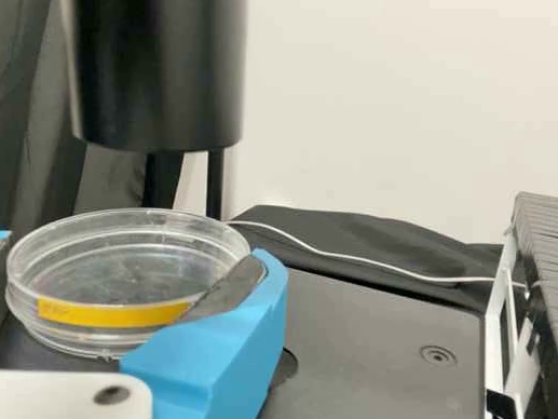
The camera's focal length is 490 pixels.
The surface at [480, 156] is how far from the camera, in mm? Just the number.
744
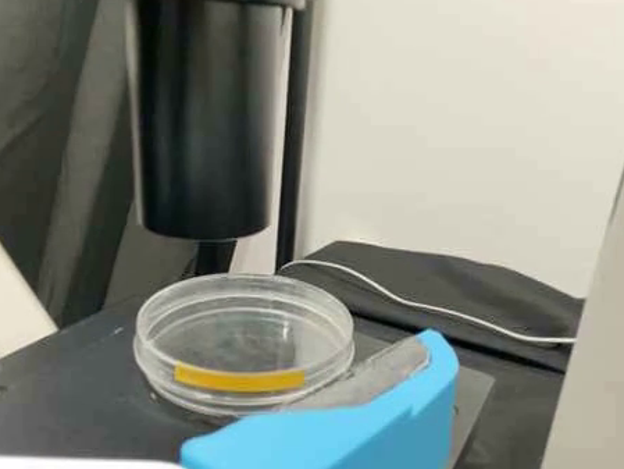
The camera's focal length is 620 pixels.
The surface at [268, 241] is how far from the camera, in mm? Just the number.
1041
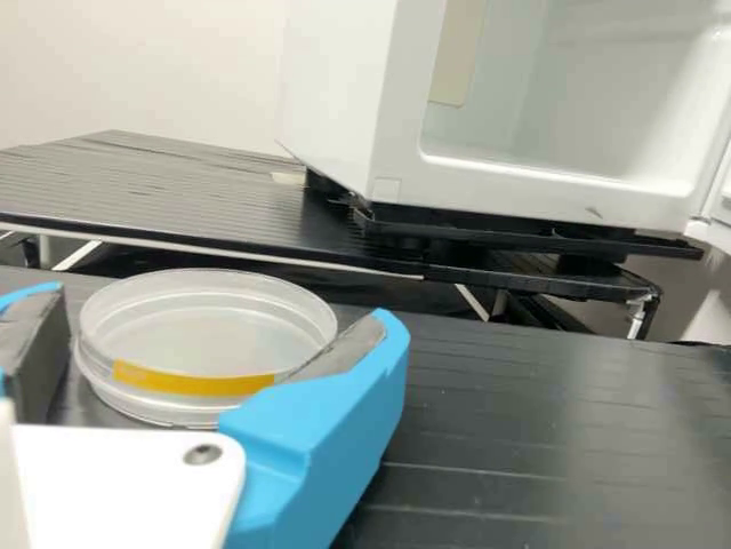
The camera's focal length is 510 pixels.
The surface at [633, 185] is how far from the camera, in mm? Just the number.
481
